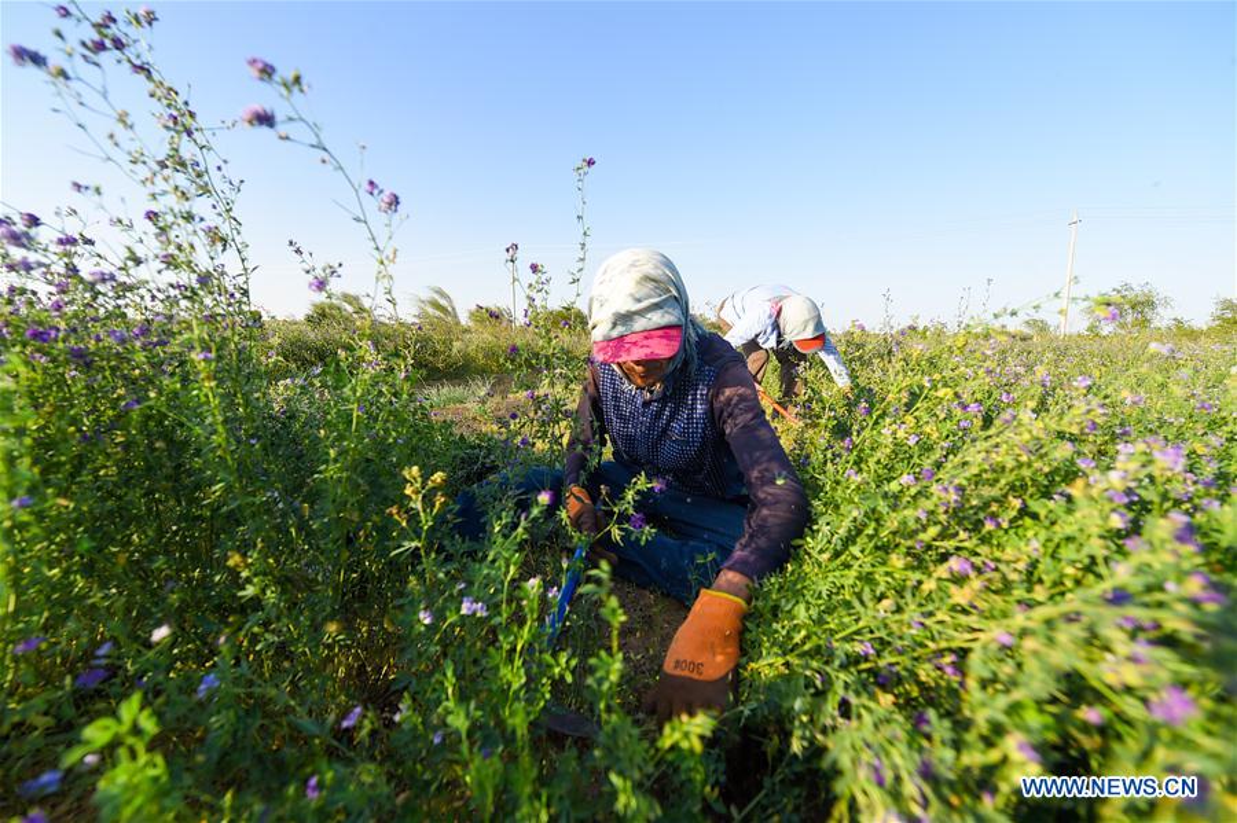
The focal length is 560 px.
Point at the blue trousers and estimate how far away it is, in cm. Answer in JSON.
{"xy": [667, 511], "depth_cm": 149.3}
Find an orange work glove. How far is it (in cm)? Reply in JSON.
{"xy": [700, 658], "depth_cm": 89.3}
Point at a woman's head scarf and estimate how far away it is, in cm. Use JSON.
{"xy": [642, 302], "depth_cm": 122.4}
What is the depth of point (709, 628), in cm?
91.9
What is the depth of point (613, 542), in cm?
141.3
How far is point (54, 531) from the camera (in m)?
0.760
